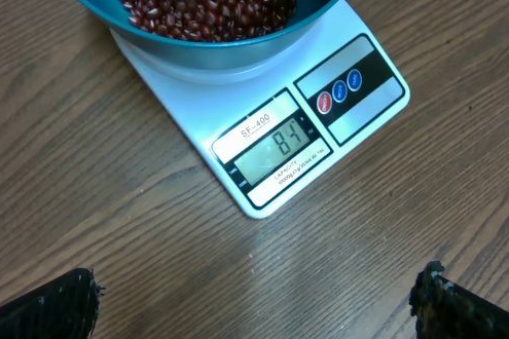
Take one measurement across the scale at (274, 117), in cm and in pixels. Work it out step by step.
Physical span ≈ 15.1 cm
Opposite edges: (185, 134), (351, 8)
Apparent span = sqrt((351 - 185)^2 + (134 - 8)^2) = 208 px
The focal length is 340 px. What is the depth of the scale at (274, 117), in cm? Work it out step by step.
Depth = focal length * physical span / apparent span = 340 * 15.1 / 208 = 24.7 cm
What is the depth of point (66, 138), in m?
0.23
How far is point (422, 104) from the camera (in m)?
0.26
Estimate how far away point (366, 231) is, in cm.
24.1
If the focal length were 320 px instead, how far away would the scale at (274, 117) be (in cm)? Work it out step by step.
Depth = focal length * physical span / apparent span = 320 * 15.1 / 208 = 23.2 cm
